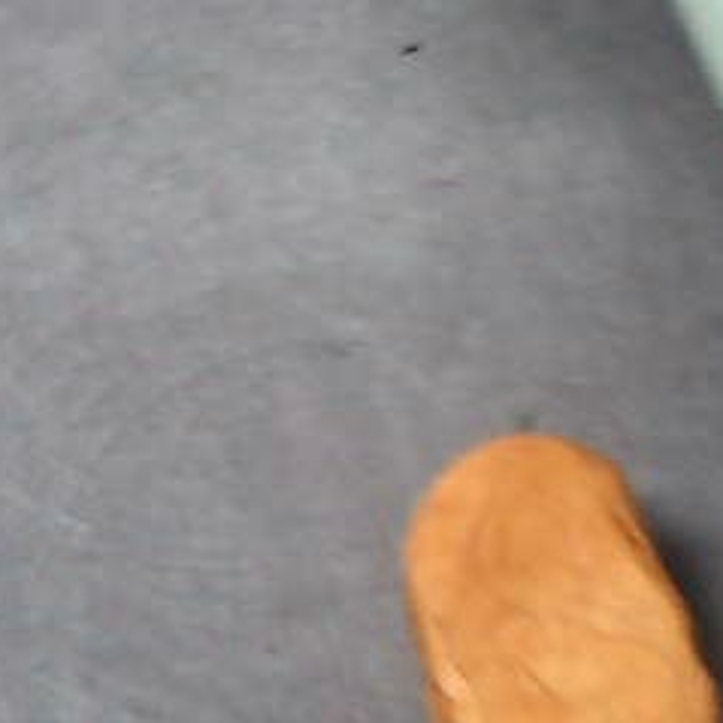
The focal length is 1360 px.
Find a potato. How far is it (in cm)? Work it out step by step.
Position in the image: (570, 691)
Edge pixels: (432, 710), (699, 658)
Size in pixels = √((699 - 432)² + (710 - 658)²) = 272 px
Real size ≈ 4.7 cm
Depth = focal length × real size / size in pixels = 1360 × 4.7 / 272 = 23.5 cm
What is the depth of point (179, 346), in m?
0.312
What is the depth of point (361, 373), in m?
0.309
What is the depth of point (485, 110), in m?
0.340
